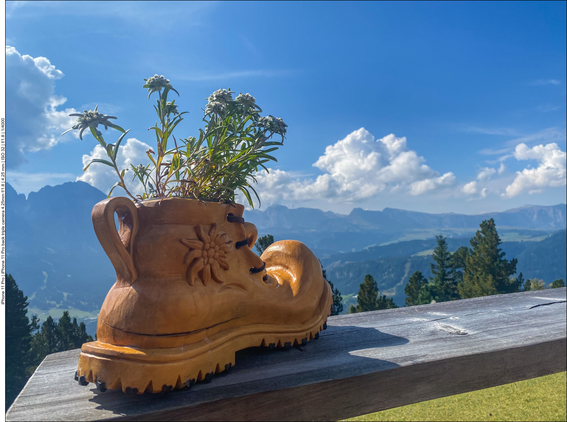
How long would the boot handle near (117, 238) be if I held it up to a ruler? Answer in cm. roughly 9.0 cm
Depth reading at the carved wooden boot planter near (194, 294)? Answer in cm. roughly 45.5 cm
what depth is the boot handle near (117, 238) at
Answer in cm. roughly 43.7 cm
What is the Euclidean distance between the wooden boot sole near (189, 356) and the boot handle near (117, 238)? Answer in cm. roughly 14.0 cm
